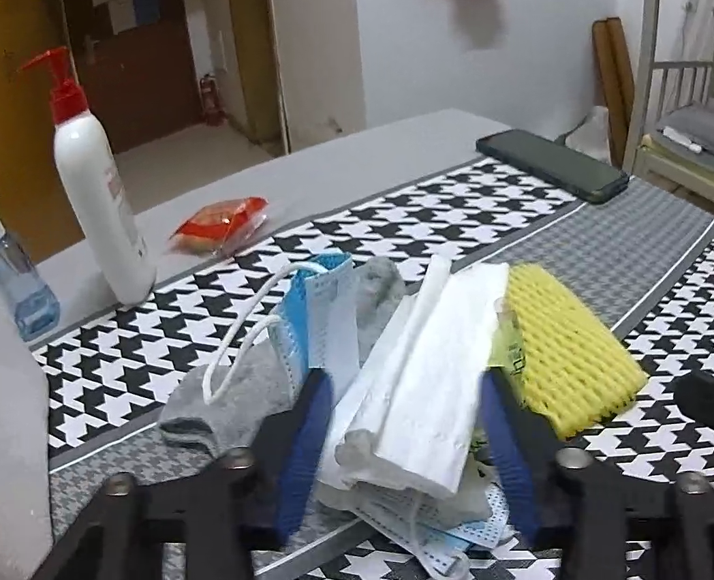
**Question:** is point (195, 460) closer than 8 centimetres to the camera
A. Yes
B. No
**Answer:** B

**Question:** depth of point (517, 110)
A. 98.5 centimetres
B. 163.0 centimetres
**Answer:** B

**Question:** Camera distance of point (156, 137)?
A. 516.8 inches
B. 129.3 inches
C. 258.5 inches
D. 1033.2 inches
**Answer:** B

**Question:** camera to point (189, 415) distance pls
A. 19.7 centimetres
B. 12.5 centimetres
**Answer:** A

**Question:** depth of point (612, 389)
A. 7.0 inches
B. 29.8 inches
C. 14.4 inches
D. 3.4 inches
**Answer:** A

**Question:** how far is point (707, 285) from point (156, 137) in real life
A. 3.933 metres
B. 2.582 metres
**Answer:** A

